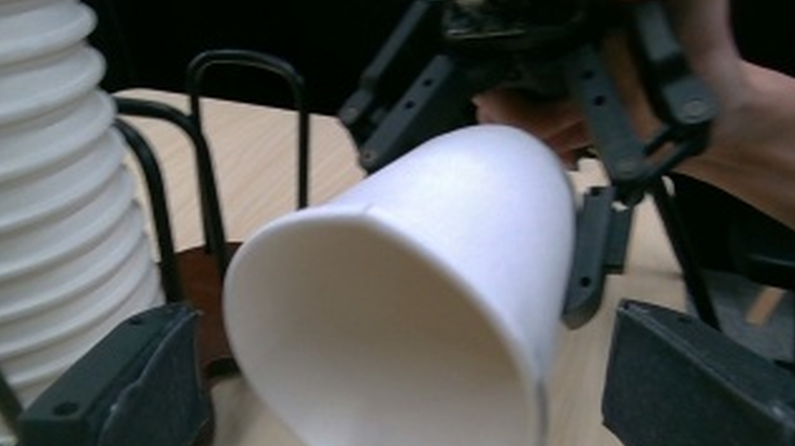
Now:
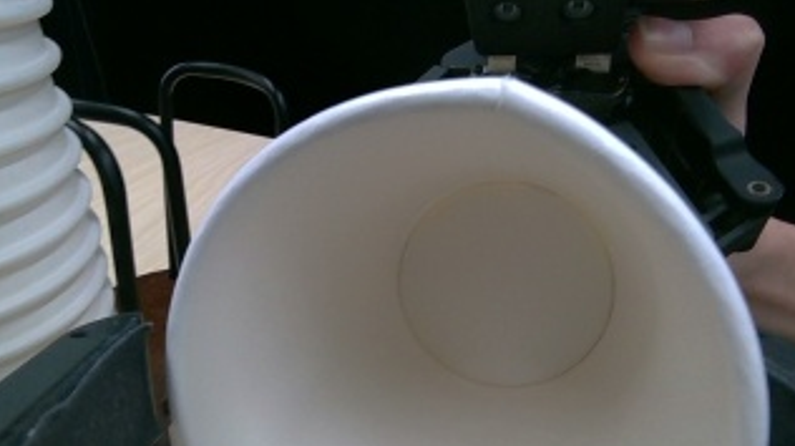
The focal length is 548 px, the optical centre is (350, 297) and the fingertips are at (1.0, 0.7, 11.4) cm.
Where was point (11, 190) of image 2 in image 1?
[69, 189]
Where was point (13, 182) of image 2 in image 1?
[71, 182]
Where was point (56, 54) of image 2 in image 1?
[101, 65]
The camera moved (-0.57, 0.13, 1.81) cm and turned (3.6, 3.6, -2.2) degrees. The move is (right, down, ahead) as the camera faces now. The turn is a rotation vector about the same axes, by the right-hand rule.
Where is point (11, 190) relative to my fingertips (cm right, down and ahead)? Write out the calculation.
Same point in image 1: (69, 189)
Lens distortion: small
Without the rotation = (69, 189) rotated by (-3.6, -3.6, 2.2) degrees = (31, 210)
Disparity in x = 31 − 11 = 20 px
Pixels from centre = 31 − 350 = -319 px
Depth = (focal length × move right − pixels from centre × move ahead) / disparity = (548 × (-0.57) − (-319) × 1.81) / 20 = (-312.36 − (-577.39)) / 20 = 265.03 / 20 = 13.3 cm
Right of the camera = (x − centre x) × depth / focal length = (11 − 350) × 13.3 / 548 = -8.2 cm
Down from the camera = (y − centre y) × depth / focal length = (190 − 297) × 13.3 / 548 = -2.6 cm
From the fingertips = (right, down, depth) − fingertips = (-8.2, -2.6, 13.3) − (1.0, 0.7, 11.4) = (-9.2, -3.3, 1.9) cm
If I closed now, would that point be between the fingertips? no
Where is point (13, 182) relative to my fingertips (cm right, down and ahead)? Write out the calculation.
Same point in image 1: (71, 182)
Lens distortion: small
Without the rotation = (71, 182) rotated by (-3.6, -3.6, 2.2) degrees = (34, 203)
Disparity in x = 34 − 13 = 21 px
Pixels from centre = 34 − 350 = -316 px
Depth = (focal length × move right − pixels from centre × move ahead) / disparity = (548 × (-0.57) − (-316) × 1.81) / 21 = (-312.36 − (-571.96)) / 21 = 259.6 / 21 = 12.4 cm
Right of the camera = (x − centre x) × depth / focal length = (13 − 350) × 12.4 / 548 = -7.6 cm
Down from the camera = (y − centre y) × depth / focal length = (182 − 297) × 12.4 / 548 = -2.6 cm
From the fingertips = (right, down, depth) − fingertips = (-7.6, -2.6, 12.4) − (1.0, 0.7, 11.4) = (-8.6, -3.3, 1.0) cm
If I closed now, would that point be between the fingertips? no
